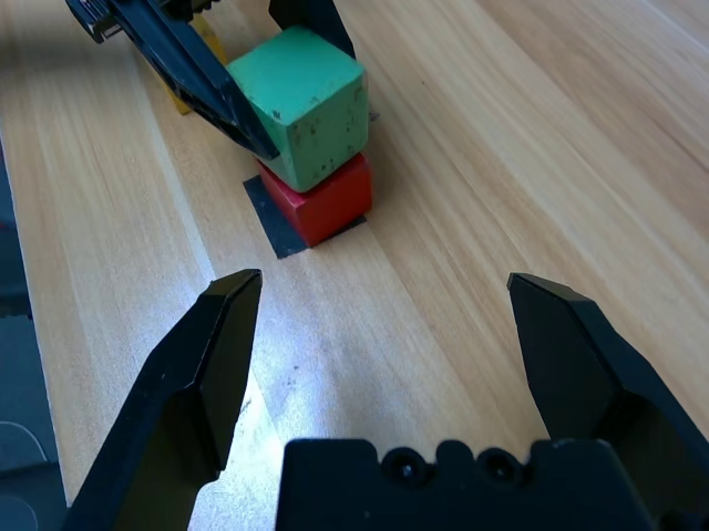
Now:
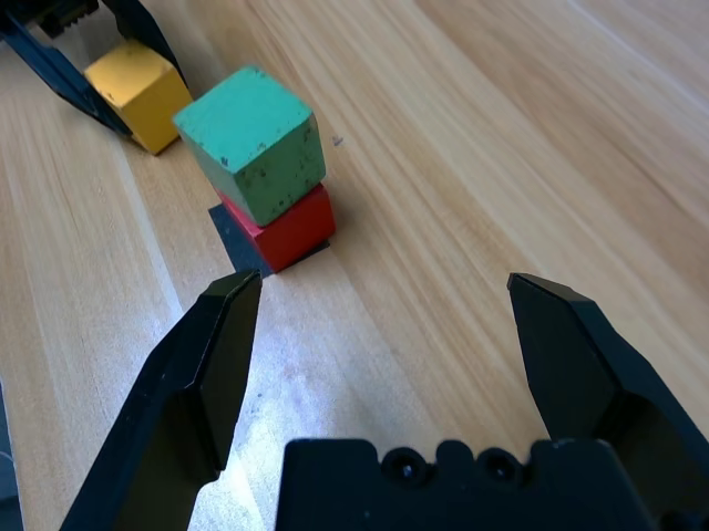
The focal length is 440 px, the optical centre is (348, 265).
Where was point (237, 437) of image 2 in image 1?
[273, 409]
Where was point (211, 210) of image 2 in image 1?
[245, 183]
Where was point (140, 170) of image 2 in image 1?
[173, 142]
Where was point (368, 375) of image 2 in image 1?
[405, 350]
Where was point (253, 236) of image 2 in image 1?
[292, 206]
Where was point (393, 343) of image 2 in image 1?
[431, 319]
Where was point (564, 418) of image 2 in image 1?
on the gripper
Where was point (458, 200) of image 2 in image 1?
[496, 178]
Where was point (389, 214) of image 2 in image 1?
[426, 190]
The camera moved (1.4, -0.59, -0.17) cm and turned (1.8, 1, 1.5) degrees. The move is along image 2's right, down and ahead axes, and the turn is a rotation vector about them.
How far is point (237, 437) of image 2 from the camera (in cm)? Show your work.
Same point in image 1: (273, 409)
Lens distortion: small
With the camera's turn undone = (273, 409) rotated by (-1.8, -1, -1.5) degrees = (268, 427)
Parallax in x = 268 - 237 = 31 px
Pixels from centre = 268 - 348 = -80 px
Depth = (focal length * move right - pixels from centre * move ahead) / parallax = (440 * 1.4 - (-80) * (-0.17)) / 31 = (616 - 13.6) / 31 = 602.4 / 31 = 19.4 cm
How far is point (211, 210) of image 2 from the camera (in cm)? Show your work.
Same point in image 1: (245, 183)
Lens distortion: small
With the camera's turn undone = (245, 183) rotated by (-1.8, -1, -1.5) degrees = (235, 200)
Parallax in x = 235 - 211 = 24 px
Pixels from centre = 235 - 348 = -113 px
Depth = (focal length * move right - pixels from centre * move ahead) / parallax = (440 * 1.4 - (-113) * (-0.17)) / 24 = (616 - 19.21) / 24 = 596.79 / 24 = 24.9 cm
